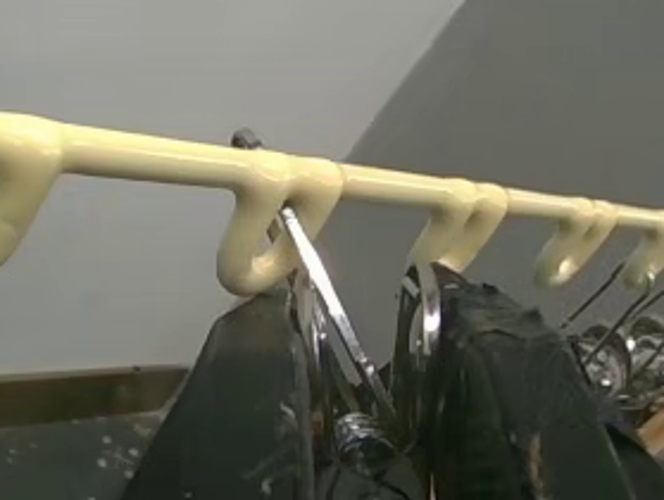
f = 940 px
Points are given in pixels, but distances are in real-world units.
The spot at pixel (189, 425) to the spot at pixel (562, 405), how far?
Answer:
about 30 millimetres
Range to the spot at pixel (243, 394)?
Answer:
about 77 millimetres
Estimate the distance between the camera and the spot at pixel (562, 405).
Answer:
about 76 millimetres
How far is the spot at pixel (241, 179) to the spot at pixel (272, 303)?
Answer:
about 20 millimetres
How far is it from the spot at pixel (236, 341) over to the spot at pixel (265, 453)?
Answer:
about 18 millimetres
